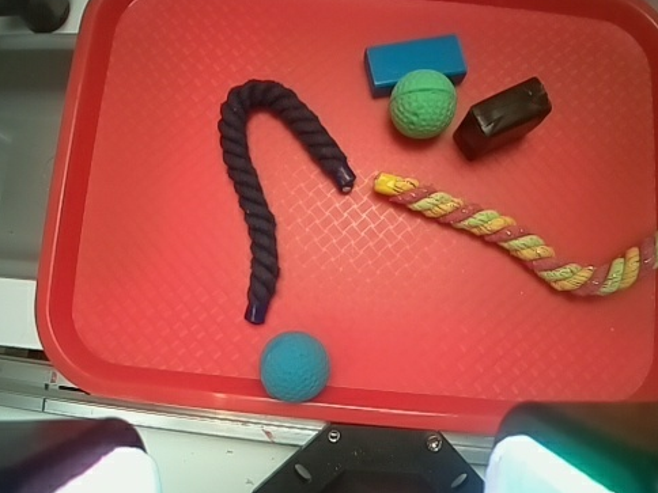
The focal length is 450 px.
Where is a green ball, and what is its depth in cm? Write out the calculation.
Position in the image: (423, 95)
Edges: (390, 103), (456, 103)
Size in pixels = 456 - 390 = 66 px
Actual size: about 3.7 cm
Distance = focal length * actual size / size in pixels = 450 * 3.7 / 66 = 25.2 cm
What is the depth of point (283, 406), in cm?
24.9
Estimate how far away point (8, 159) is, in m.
0.300
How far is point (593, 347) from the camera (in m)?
0.260
